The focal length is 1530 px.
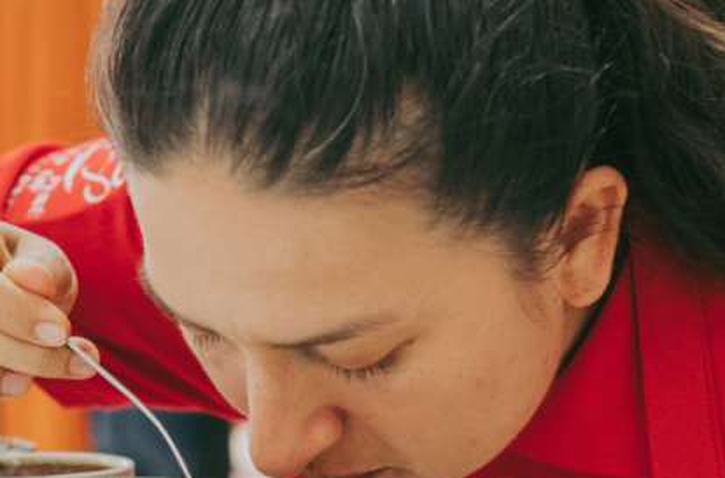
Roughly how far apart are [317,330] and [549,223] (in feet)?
0.53

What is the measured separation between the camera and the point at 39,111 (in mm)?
5014

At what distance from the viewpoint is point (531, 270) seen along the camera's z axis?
91cm

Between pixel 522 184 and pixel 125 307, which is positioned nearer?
pixel 522 184

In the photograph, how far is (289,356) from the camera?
0.85 m

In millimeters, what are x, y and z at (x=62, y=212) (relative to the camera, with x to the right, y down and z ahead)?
(-256, -22, 1287)

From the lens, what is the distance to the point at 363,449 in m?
0.93

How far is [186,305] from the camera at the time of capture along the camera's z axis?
872mm

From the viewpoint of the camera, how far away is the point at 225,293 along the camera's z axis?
840mm

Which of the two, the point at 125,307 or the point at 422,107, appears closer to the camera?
the point at 422,107

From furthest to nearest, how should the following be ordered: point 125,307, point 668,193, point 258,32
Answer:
point 125,307
point 668,193
point 258,32

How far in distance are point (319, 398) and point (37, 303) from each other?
28 cm

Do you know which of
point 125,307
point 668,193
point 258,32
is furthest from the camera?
point 125,307

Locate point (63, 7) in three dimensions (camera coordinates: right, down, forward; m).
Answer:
(-1.00, -0.77, 5.04)

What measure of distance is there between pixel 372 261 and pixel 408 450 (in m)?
0.15

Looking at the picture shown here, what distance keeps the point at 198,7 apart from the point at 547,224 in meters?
0.24

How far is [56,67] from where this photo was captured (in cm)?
502

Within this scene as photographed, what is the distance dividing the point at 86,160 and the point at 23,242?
157mm

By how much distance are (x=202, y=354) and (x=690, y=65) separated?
35 cm

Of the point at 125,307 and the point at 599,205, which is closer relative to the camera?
the point at 599,205

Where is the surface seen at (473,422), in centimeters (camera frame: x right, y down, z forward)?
(7, 11, 91)

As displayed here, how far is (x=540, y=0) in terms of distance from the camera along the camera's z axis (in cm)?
88

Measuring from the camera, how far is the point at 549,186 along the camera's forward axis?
0.89 m
